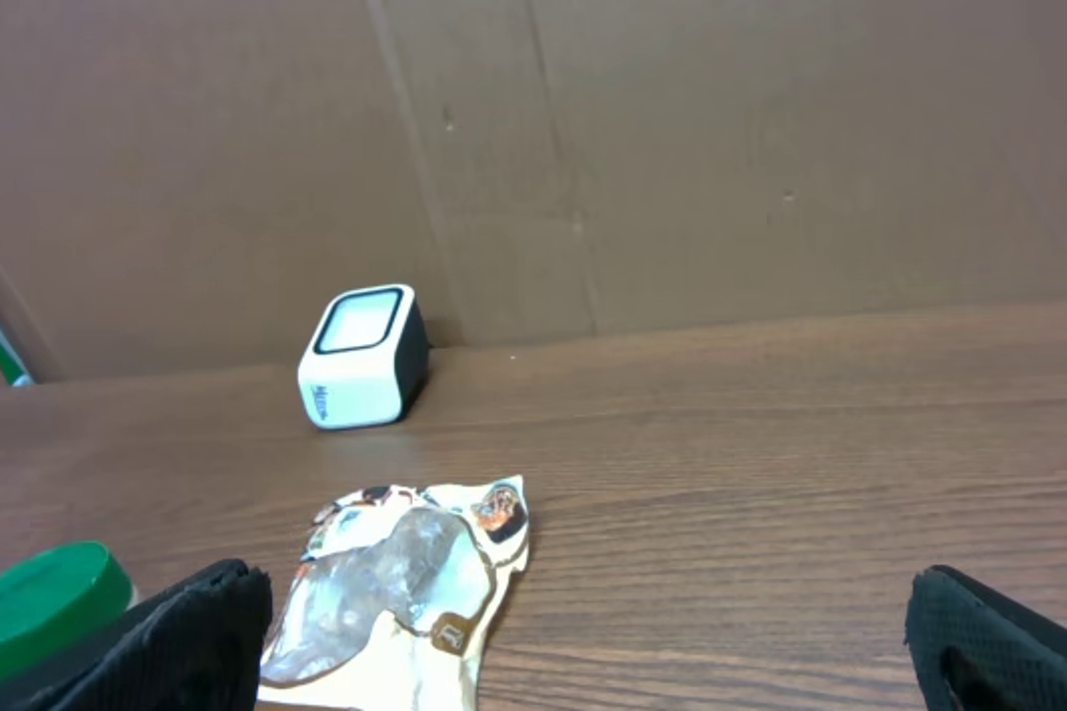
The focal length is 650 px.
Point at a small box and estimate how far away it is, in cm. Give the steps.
Position in the image: (363, 363)
Opposite edges: (298, 366), (429, 348)
Apparent span = sqrt((429 - 298)**2 + (366 - 348)**2) = 132 px
Actual span ~ 11.6 cm
Depth = focal length * actual span / apparent span = 650 * 11.6 / 132 = 57.1 cm
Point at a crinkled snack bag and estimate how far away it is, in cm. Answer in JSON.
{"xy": [413, 559], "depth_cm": 35.1}
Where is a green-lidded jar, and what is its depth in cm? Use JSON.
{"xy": [61, 591], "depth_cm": 28.9}
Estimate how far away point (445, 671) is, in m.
0.294
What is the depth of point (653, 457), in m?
0.449
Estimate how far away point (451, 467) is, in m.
0.482
